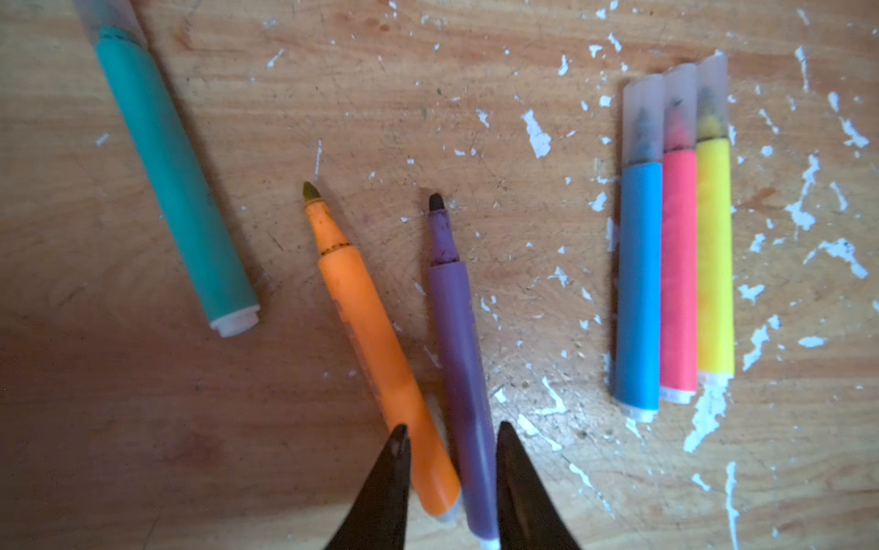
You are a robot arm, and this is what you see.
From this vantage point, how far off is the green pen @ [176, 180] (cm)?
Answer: 10.3 centimetres
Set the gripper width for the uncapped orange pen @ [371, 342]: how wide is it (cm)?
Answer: 1.5 centimetres
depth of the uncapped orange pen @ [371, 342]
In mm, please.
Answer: 109 millimetres
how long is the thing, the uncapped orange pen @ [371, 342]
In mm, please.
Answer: 123 millimetres
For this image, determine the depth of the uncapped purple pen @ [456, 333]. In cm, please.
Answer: 11.4 centimetres
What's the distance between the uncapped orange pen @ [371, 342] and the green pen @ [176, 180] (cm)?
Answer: 8.2 centimetres
